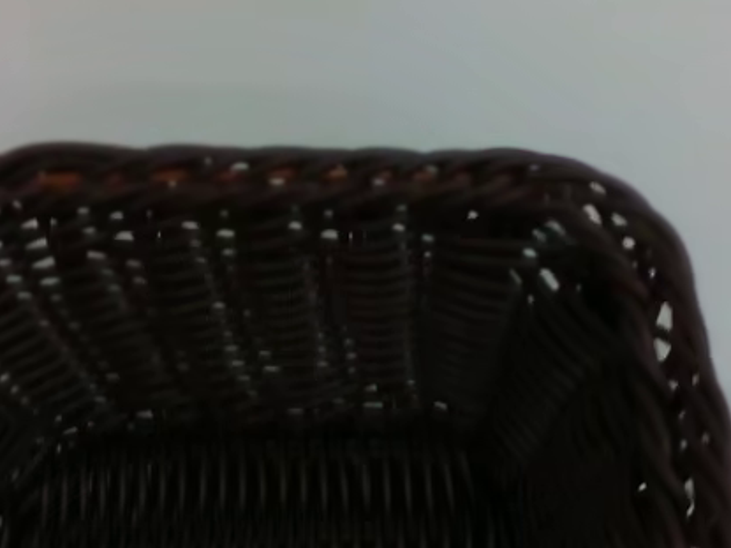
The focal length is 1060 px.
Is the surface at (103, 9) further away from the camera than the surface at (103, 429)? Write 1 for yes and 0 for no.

1

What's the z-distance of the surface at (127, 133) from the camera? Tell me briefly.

I'd estimate 38.4 centimeters.

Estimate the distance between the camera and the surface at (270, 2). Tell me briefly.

It's roughly 40.2 centimeters from the lens.

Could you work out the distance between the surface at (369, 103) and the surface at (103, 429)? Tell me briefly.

Estimated: 14.5 centimeters.

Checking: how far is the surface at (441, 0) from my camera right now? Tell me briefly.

It's roughly 39.5 centimeters from the lens.

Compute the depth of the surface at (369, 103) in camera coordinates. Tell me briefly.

About 38.1 centimeters.

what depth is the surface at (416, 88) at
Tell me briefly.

The surface at (416, 88) sits about 38.2 centimeters away.

